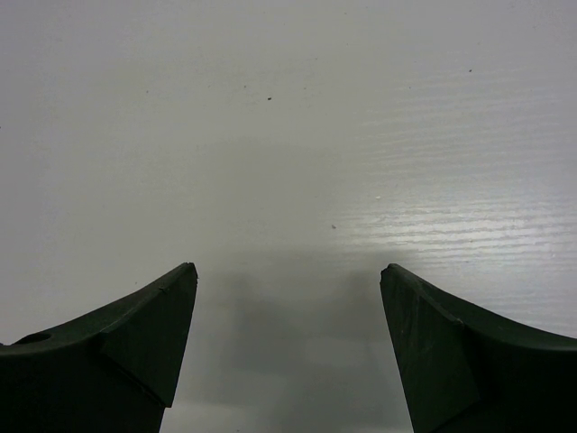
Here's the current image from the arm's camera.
Give me the depth of pixel (12, 172). Answer in cm.
Answer:
25.8 centimeters
Camera-to-pixel (419, 110) range? Answer in cm.
Answer:
19.4 centimeters
Along the viewing direction, how far away is pixel (352, 256)? Answer in cm.
Answer:
19.3 centimeters
Estimate how far from the lens pixel (325, 403) is. Answer in cm.
Answer:
18.6 centimeters
